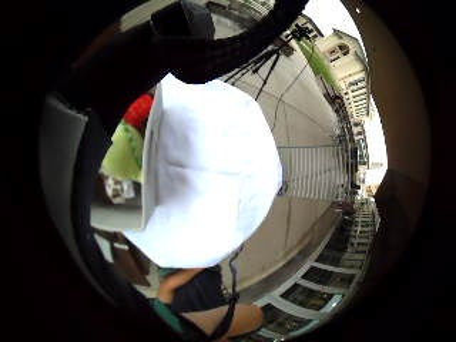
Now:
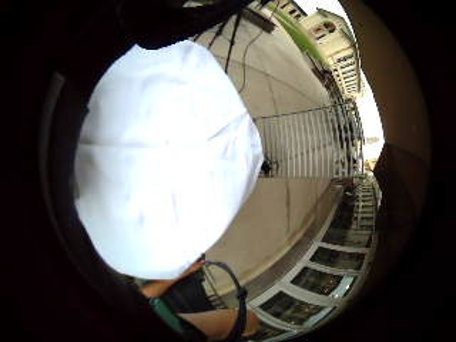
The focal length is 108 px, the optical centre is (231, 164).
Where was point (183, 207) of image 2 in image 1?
[241, 211]
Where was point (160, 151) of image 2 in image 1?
[235, 179]
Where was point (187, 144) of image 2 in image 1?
[248, 176]
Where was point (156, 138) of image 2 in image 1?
[234, 171]
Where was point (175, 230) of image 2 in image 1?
[234, 225]
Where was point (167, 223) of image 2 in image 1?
[231, 220]
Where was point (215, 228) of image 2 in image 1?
[253, 225]
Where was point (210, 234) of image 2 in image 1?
[250, 229]
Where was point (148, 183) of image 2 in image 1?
[227, 196]
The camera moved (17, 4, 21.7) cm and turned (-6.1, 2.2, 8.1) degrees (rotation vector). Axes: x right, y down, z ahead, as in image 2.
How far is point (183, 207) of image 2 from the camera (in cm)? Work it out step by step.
In image 1: (241, 211)
Lens distortion: too large to triangulate
Depth by eye: about 23.9 cm
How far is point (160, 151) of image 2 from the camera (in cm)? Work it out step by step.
In image 1: (235, 179)
Lens distortion: too large to triangulate
Depth by eye: about 22.0 cm
